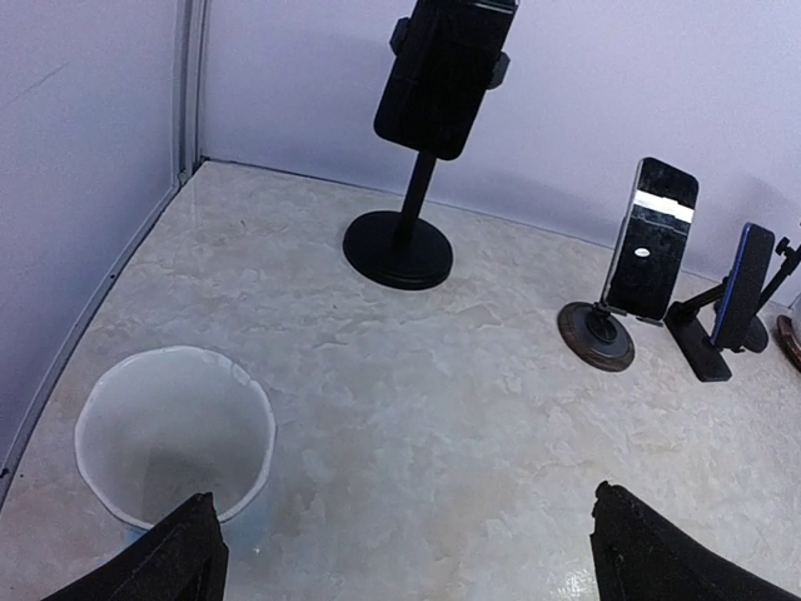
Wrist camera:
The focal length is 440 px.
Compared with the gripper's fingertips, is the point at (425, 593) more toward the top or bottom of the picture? bottom
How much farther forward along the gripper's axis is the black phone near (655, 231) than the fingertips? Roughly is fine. 28 centimetres
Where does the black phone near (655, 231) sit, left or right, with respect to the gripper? right
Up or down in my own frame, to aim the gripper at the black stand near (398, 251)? down
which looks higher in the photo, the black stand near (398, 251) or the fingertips the black stand near (398, 251)
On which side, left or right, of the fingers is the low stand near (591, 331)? right
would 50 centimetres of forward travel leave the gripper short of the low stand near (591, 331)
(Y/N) N
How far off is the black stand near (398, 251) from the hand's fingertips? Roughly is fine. 35 centimetres
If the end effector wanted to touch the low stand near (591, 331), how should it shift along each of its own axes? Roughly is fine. right 19 centimetres, down 13 centimetres, forward 30 centimetres
